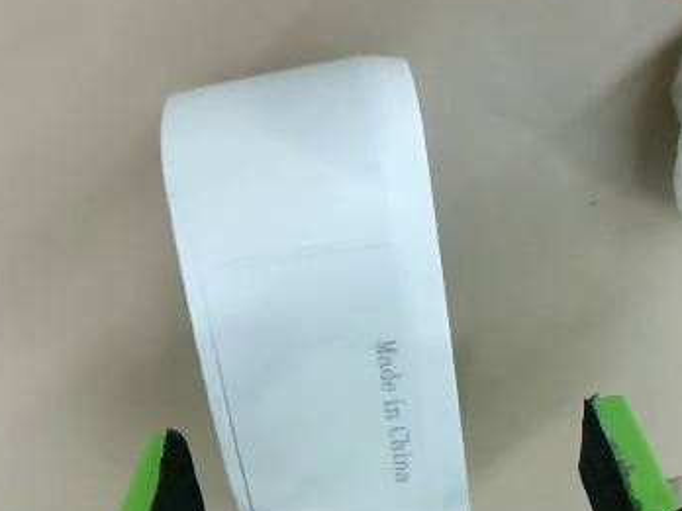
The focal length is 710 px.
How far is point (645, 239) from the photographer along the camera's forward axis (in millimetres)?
197

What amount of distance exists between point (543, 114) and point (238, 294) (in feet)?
0.352

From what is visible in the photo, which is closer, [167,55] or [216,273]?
[216,273]

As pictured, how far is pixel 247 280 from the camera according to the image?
0.409 feet

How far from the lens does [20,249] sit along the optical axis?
193mm

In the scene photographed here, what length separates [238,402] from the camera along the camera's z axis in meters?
0.130

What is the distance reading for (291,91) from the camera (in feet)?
0.401

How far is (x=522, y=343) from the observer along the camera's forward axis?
203mm

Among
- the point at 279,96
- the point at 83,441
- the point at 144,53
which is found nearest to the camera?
the point at 279,96

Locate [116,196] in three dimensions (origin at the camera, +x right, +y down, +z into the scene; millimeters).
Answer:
(-62, -16, 191)

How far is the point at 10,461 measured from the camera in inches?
8.23

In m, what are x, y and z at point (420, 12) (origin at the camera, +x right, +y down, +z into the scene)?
(0.021, -0.065, 0.181)

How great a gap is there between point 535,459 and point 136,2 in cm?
18.0

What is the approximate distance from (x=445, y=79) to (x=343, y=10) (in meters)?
0.033

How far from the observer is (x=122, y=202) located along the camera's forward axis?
19.1cm

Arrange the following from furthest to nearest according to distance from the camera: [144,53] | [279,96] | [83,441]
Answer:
[83,441], [144,53], [279,96]

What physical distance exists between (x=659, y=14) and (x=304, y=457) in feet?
0.505

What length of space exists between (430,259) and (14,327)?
0.450 ft

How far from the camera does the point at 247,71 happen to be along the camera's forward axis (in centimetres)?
18.4

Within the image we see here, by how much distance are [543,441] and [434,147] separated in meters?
0.098

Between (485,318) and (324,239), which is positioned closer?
(324,239)

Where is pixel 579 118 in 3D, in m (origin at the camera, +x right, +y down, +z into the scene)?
(0.067, -0.038, 0.188)
